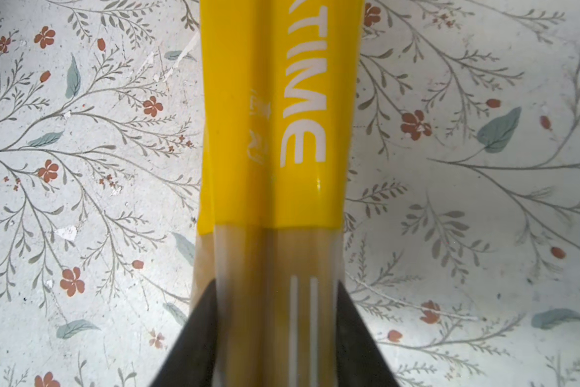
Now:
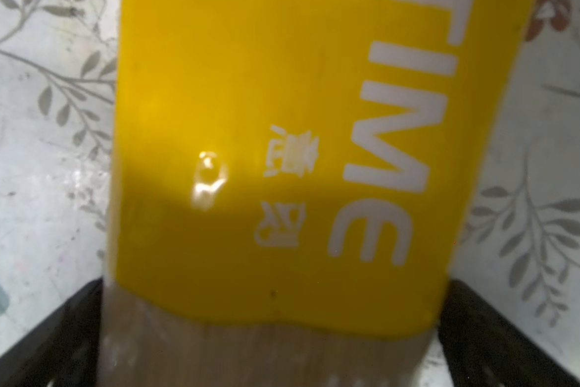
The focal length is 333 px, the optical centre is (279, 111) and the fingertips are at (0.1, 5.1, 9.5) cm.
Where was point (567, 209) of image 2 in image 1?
[453, 216]
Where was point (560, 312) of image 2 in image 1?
[465, 275]
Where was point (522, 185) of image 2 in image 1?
[428, 204]
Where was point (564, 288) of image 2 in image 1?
[463, 260]
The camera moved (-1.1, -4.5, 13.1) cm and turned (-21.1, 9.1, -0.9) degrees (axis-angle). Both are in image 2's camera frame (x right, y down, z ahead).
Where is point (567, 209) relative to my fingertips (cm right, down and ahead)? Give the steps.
Match in image 1: (453, 216)
Lens distortion: small
Without the rotation = (453, 216) rotated by (21.1, -9.1, 0.9) degrees = (384, 89)
Parallax in x = 384 - 567 = -183 px
Pixels from centre = 384 - 279 = 105 px
Depth = (focal length · move right - pixels from centre · move ahead) / parallax = (333 · (-1.1) - 105 · 13.1) / (-183) = (-366.3 - 1375.5) / (-183) = -1741.8 / (-183) = 9.5 cm
Right of the camera ≈ 8.2 cm
Down from the camera ≈ 2.6 cm
From the fingertips = (right, down, depth) - fingertips = (8.2, 2.6, 9.5) - (0.1, 5.1, 9.5) = (8.1, -2.5, 0.0) cm
Between the fingers? no
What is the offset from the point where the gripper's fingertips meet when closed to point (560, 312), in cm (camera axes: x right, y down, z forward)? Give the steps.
Match in image 1: (465, 275)
Lens distortion: small
Without the rotation = (465, 275) rotated by (21.1, -9.1, 0.9) degrees = (385, 137)
Parallax in x = 385 - 560 = -175 px
Pixels from centre = 385 - 279 = 106 px
Depth = (focal length · move right - pixels from centre · move ahead) / parallax = (333 · (-1.1) - 106 · 13.1) / (-175) = (-366.3 - 1388.6) / (-175) = -1754.9 / (-175) = 10.0 cm
Right of the camera ≈ 8.5 cm
Down from the camera ≈ 5.6 cm
From the fingertips = (right, down, depth) - fingertips = (8.5, 5.6, 10.0) - (0.1, 5.1, 9.5) = (8.4, 0.5, 0.5) cm
Between the fingers? no
